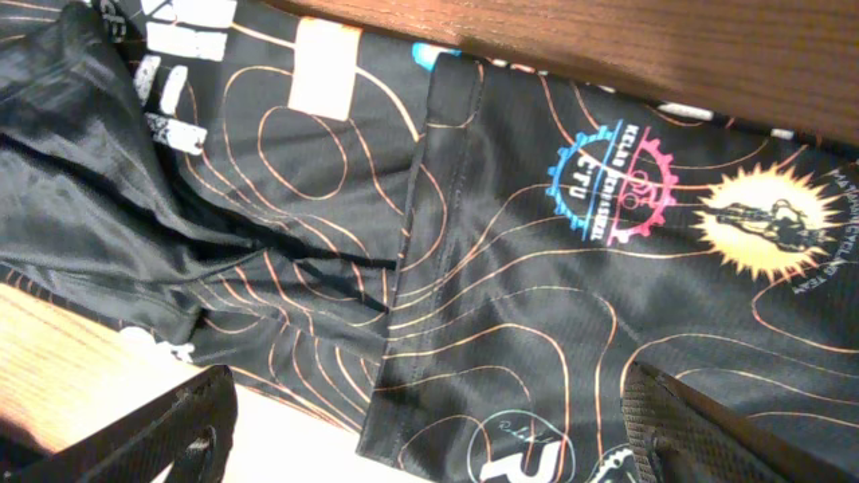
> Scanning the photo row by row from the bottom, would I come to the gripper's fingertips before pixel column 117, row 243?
yes
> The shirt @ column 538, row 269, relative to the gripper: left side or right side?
right
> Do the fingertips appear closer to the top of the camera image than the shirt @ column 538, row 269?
no
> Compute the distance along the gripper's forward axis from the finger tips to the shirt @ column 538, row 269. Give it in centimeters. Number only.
7.3
